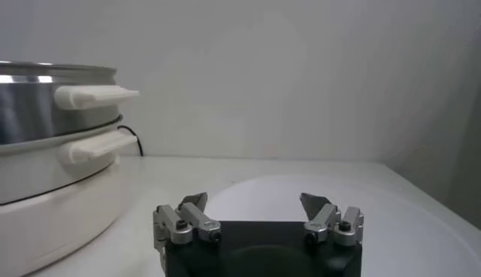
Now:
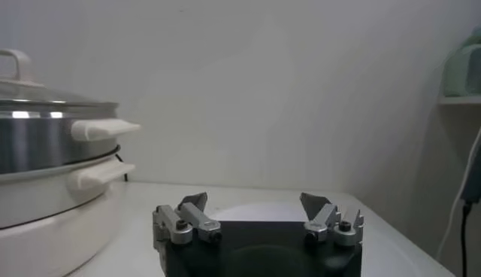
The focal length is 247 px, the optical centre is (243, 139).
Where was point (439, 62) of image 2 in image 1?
out of view
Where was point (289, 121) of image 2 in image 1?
[311, 84]
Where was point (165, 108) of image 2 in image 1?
[175, 76]
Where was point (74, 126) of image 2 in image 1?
[58, 91]
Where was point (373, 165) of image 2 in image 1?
[409, 131]
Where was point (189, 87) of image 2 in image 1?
[199, 52]
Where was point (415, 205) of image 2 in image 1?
[457, 174]
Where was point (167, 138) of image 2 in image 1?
[180, 109]
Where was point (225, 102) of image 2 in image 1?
[239, 67]
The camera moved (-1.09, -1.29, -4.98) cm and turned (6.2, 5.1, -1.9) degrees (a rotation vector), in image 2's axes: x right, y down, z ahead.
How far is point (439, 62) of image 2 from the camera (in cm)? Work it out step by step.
Same point in image 1: out of view, so can't triangulate
Depth ≈ 64.5 cm
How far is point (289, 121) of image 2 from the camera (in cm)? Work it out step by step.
Same point in image 1: (311, 84)
Lens distortion: small
With the camera's turn undone = (311, 84) rotated by (-6.2, -5.1, 1.9) degrees = (288, 114)
Shift in y = 114 - 121 = -7 px, too small to triangulate
Depth ≈ 66.3 cm
